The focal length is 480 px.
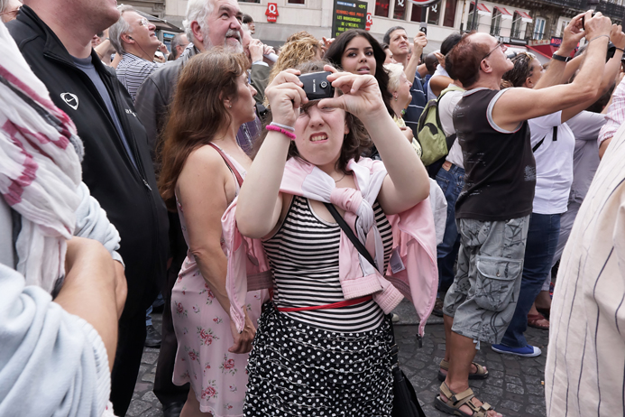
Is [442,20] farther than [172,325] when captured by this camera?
Yes

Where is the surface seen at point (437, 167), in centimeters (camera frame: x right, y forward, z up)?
(126, 488, 41)

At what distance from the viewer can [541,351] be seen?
4.05 metres

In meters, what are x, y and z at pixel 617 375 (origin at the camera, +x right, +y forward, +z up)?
(0.57, 0.90, -0.31)

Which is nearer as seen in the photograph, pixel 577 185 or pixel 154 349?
pixel 154 349

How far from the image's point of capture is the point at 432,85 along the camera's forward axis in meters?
6.21

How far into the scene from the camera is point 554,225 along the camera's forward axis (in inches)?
153

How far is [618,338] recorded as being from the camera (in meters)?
0.90

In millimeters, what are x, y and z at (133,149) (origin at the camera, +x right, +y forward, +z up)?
(-761, 2052, 250)

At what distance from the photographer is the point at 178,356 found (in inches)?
95.3

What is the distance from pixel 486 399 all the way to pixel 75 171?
3.27 m

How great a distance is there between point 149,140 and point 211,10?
1.21 m

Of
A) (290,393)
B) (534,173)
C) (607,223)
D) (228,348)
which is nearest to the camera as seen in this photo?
(607,223)

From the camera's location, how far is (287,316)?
1.90 metres

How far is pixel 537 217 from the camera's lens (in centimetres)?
387

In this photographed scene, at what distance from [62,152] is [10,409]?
0.43 meters

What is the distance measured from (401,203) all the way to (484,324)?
1731 millimetres

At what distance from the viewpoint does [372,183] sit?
195 cm

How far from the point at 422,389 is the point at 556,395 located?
2.56 meters

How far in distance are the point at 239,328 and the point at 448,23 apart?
3365 cm

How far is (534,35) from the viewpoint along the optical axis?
1466 inches

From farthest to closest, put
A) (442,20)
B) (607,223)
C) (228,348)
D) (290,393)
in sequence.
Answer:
(442,20), (228,348), (290,393), (607,223)

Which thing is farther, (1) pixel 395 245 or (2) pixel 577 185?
(2) pixel 577 185
